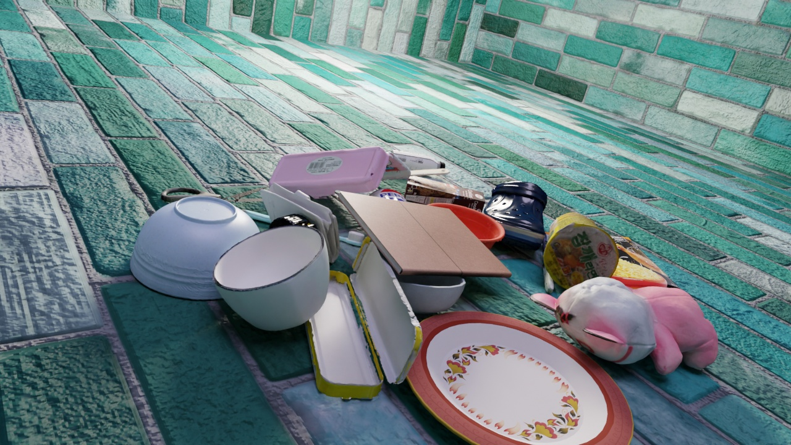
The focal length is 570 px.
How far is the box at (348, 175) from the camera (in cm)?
89.1
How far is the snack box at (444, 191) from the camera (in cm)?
102.4
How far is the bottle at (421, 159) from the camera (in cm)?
115.8
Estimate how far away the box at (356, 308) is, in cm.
58.3
